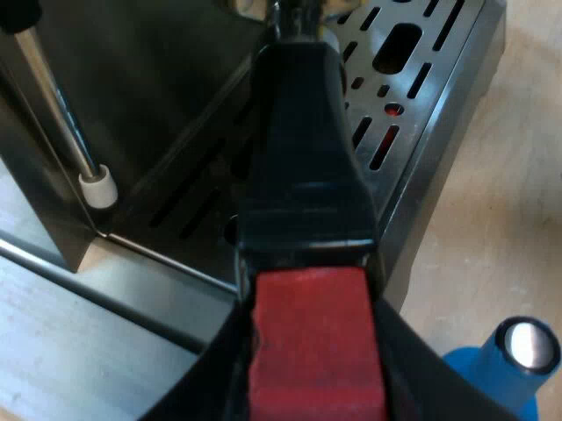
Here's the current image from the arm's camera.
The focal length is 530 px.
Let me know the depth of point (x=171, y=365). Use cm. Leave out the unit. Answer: 20.8
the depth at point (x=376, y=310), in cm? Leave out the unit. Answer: 10.7
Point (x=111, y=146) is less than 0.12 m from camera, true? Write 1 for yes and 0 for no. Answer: 0
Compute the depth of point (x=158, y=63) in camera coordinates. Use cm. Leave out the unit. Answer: 23.6
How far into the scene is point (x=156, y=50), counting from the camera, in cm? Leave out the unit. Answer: 23.1
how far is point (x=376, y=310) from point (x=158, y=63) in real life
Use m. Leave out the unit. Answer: 0.173
